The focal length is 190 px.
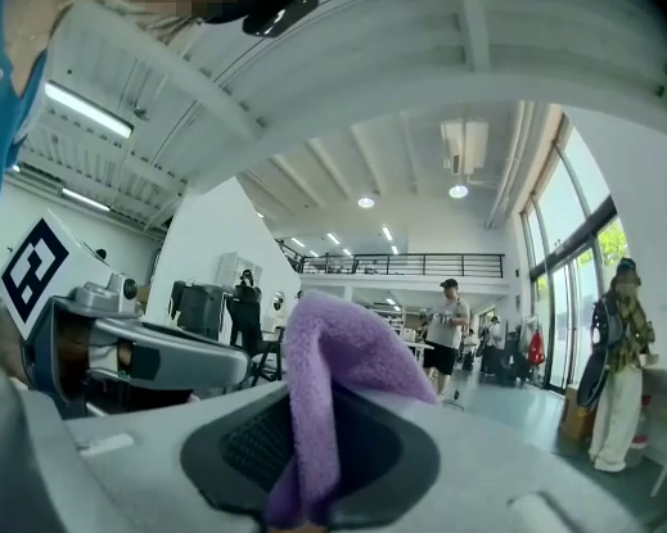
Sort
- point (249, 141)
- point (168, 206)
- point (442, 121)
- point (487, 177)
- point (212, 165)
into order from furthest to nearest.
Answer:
point (487, 177) → point (442, 121) → point (168, 206) → point (212, 165) → point (249, 141)

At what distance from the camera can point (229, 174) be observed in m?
2.121

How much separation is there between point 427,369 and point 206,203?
14.668ft

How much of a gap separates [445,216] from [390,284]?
3003 millimetres

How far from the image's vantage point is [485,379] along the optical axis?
344.9cm

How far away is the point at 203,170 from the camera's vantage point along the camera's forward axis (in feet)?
7.669

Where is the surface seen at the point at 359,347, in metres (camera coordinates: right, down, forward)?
(0.013, 0.039, 0.089)

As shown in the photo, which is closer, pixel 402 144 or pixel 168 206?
pixel 168 206

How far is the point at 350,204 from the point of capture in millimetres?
7310

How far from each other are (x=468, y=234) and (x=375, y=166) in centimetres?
367.0

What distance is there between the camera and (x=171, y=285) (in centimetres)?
228.6

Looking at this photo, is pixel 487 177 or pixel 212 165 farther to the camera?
pixel 487 177

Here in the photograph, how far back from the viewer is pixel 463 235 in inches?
228.55

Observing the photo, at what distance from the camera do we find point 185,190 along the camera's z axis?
253.6cm

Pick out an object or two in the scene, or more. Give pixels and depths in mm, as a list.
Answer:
- cloth (341,342): 87 mm

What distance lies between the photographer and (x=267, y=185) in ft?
19.310

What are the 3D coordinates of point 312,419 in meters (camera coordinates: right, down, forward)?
(-0.008, 0.064, 0.067)

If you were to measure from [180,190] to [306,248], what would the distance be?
5340 mm
